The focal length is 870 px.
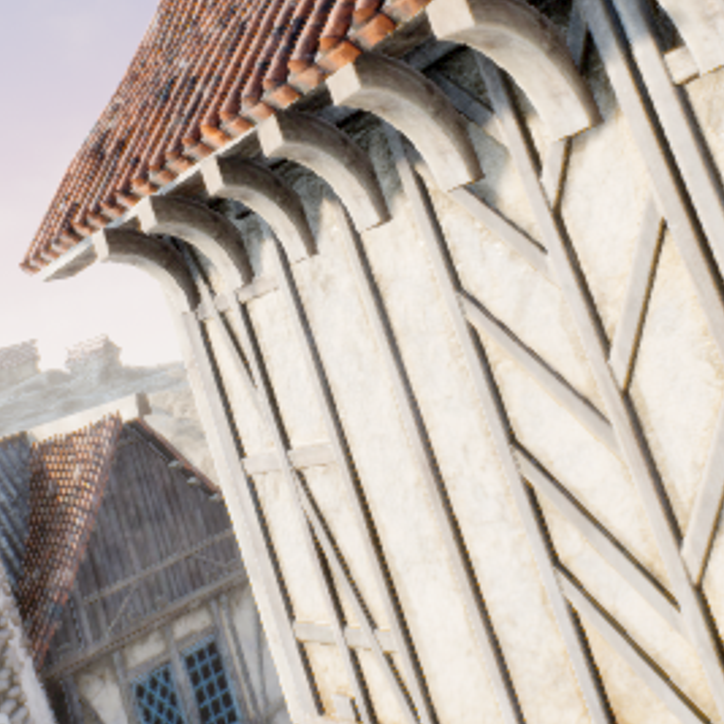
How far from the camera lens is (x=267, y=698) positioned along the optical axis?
1378 cm

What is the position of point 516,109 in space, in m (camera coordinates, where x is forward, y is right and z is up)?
(3.09, 0.53, 0.91)

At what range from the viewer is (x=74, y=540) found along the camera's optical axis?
11.7 m

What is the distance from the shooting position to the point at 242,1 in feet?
14.7

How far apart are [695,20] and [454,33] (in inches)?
26.4

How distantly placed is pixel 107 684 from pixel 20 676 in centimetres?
167

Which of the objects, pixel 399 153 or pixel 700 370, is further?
pixel 399 153

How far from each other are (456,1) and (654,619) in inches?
87.0

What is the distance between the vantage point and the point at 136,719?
39.9 feet

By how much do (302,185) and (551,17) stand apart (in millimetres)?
1463

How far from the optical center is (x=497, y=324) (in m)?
3.41

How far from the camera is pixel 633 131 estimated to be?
2.81m

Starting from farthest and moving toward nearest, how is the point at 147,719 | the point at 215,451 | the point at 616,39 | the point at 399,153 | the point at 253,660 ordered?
the point at 253,660 → the point at 147,719 → the point at 215,451 → the point at 399,153 → the point at 616,39

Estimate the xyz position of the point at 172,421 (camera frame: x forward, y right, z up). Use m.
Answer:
(60.63, -13.54, -3.94)

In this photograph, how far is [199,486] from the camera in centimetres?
1336

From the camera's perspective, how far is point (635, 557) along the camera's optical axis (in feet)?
10.9

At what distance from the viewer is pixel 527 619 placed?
376cm

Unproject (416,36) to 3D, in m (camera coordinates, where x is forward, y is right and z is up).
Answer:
(3.03, 0.19, 1.17)

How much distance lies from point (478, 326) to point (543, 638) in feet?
4.11

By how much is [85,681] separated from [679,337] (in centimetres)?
1084

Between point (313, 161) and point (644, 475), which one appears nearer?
point (644, 475)

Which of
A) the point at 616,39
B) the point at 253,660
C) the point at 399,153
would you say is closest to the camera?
the point at 616,39

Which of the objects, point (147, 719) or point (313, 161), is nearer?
point (313, 161)
